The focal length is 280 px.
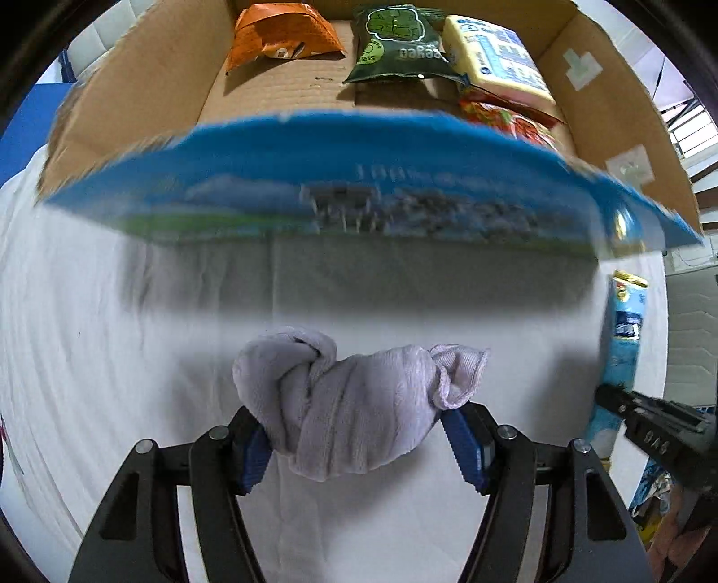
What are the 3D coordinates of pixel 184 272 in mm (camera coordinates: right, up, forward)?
(-112, 19, 148)

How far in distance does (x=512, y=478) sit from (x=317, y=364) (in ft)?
0.230

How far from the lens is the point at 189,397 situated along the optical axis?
141mm

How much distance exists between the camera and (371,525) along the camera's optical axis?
0.465 feet

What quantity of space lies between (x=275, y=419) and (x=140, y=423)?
0.153m

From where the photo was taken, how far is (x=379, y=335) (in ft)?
0.490

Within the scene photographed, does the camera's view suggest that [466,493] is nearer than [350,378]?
No

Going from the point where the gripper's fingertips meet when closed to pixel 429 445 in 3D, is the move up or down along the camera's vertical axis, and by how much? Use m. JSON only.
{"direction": "down", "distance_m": 0.050}

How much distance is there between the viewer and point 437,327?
0.152 meters

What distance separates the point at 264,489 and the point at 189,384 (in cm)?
8.1

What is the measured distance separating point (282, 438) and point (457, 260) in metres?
0.132

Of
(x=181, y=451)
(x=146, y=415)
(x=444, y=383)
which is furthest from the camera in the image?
(x=146, y=415)

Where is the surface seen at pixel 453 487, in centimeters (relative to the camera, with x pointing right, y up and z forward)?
(6.1, -12.2, 14.5)

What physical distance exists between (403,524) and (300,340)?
15.7cm

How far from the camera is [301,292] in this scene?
149 millimetres

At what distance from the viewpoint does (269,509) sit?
0.136 m

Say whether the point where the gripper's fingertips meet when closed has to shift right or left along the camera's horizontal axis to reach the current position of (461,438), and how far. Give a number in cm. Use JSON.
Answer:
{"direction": "right", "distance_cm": 3.3}

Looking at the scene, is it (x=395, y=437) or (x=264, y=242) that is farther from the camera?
(x=264, y=242)

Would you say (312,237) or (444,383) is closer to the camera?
(444,383)

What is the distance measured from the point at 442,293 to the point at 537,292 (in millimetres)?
71

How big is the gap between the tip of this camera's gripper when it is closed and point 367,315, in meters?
0.035

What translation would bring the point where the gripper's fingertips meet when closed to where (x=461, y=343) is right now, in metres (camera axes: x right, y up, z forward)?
(0.058, 0.011, 0.021)

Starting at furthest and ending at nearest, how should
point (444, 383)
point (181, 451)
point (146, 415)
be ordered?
point (146, 415)
point (444, 383)
point (181, 451)

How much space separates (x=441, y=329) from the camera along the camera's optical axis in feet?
0.497

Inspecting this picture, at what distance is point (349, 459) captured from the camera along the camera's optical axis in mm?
80

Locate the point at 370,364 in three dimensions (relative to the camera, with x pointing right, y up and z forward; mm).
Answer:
(3, -20, 91)

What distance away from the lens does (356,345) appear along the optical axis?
148mm
